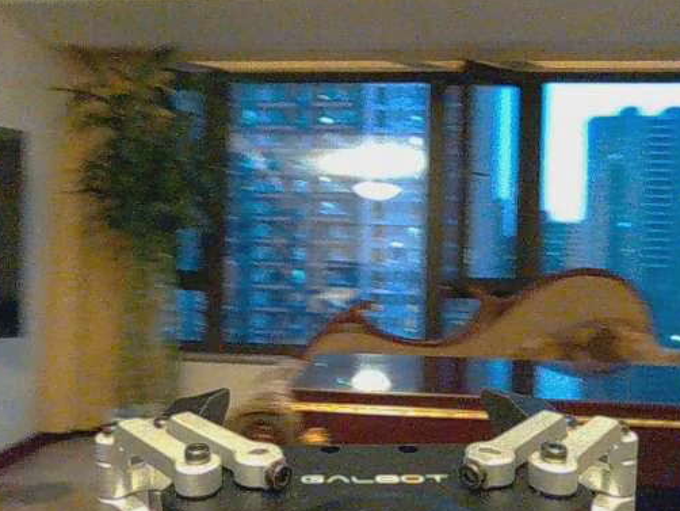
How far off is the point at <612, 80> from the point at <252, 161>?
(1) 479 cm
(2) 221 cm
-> (2) 221 cm
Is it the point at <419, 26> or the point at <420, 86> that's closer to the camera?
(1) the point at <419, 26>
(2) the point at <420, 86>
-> (1) the point at <419, 26>
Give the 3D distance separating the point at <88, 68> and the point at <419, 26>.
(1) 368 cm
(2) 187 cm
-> (2) 187 cm
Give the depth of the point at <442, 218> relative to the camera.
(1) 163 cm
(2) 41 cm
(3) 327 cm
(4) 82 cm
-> (3) 327 cm
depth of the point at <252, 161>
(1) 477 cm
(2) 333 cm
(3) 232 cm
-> (2) 333 cm
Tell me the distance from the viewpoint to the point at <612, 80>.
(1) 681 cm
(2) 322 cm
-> (2) 322 cm
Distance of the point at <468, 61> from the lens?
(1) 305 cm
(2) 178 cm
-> (1) 305 cm
